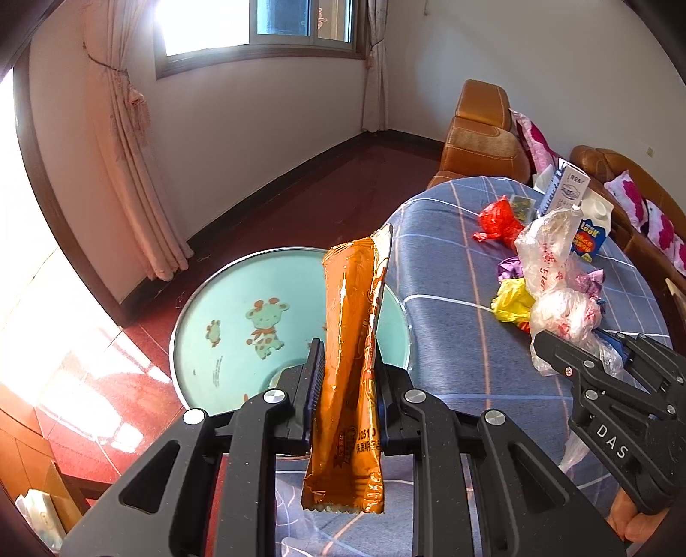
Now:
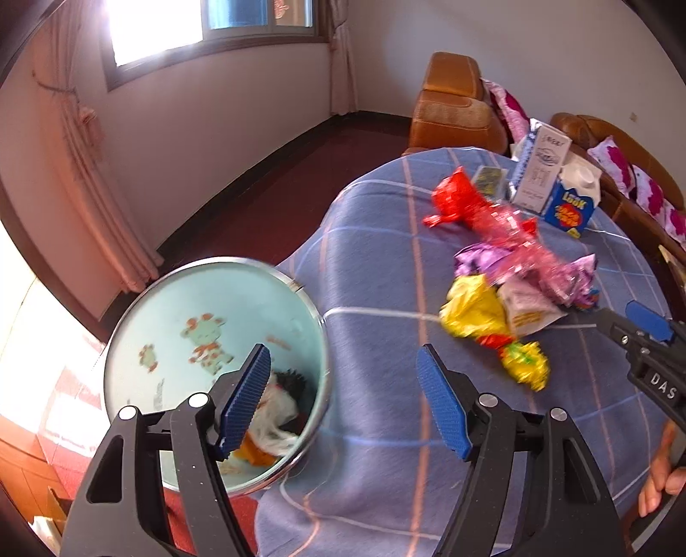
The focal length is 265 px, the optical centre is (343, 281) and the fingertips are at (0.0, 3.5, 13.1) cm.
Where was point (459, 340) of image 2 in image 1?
[505, 325]
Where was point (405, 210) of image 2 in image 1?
[458, 226]
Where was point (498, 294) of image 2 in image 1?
[534, 293]
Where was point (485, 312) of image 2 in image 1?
[525, 305]
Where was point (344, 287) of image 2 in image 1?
[419, 280]
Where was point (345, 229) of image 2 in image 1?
[413, 235]
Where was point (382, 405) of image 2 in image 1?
[455, 368]
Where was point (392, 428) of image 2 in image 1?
[463, 385]
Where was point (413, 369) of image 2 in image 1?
[476, 342]
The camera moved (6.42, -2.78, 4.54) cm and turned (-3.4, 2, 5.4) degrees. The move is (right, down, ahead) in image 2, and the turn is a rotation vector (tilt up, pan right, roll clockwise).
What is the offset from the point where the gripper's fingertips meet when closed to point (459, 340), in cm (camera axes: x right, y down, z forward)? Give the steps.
Match in image 1: (505, 325)
Lens distortion: noticeable, but triangulation still works here
Without the rotation = (505, 325) rotated by (3.4, -2, -5.4) degrees = (494, 294)
Parallax in y = 294 - 340 = -46 px
Pixels from centre = 294 - 281 = 13 px
Depth = (focal length * move down - pixels from centre * move ahead) / parallax = (265 * (-2.78) - 13 * 4.54) / (-46) = (-736.7 - 59.02) / (-46) = -795.72 / (-46) = 17.3 cm
Right of the camera: about 8.3 cm
Down from the camera: about 4.2 cm
From the fingertips = (right, down, depth) - fingertips = (8.3, 4.2, 17.3) - (0.0, 3.5, 13.1) = (8.3, 0.7, 4.2) cm
Between the fingers? no
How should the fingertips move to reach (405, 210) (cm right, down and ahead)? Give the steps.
Match in image 1: (458, 226)
Lens distortion: too large to triangulate
Depth: about 27.6 cm
Right of the camera: about 6.8 cm
Down from the camera: about -7.8 cm
From the fingertips = (right, down, depth) - fingertips = (6.8, -7.8, 27.6) - (0.0, 3.5, 13.1) = (6.8, -11.3, 14.5) cm
Between the fingers? no
